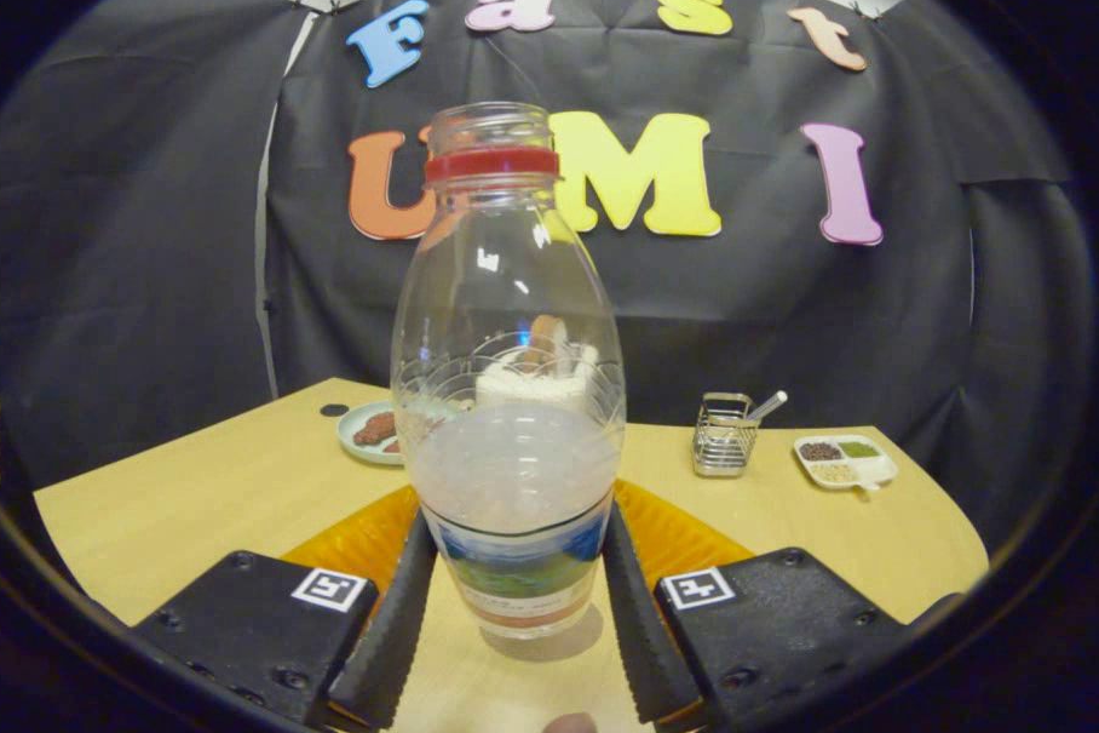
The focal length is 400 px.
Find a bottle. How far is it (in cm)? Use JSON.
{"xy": [507, 356], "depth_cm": 8.3}
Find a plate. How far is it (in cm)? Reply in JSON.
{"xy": [351, 423], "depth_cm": 58.9}
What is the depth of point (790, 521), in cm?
31.4
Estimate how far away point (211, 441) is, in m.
0.509
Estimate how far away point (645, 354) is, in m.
0.688
